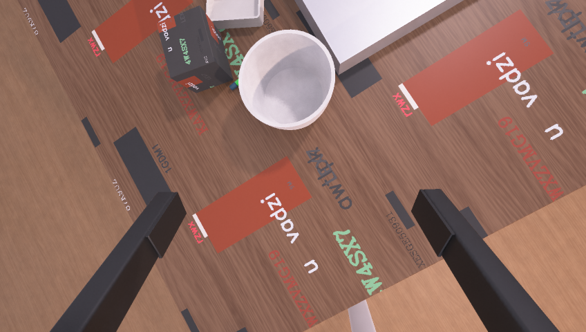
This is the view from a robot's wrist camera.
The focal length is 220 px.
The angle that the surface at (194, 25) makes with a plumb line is 90 degrees.
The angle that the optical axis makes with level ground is 82 degrees.
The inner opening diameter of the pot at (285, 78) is 11 cm.
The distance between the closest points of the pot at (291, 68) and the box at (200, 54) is 4 cm.
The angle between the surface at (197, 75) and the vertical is 0 degrees.
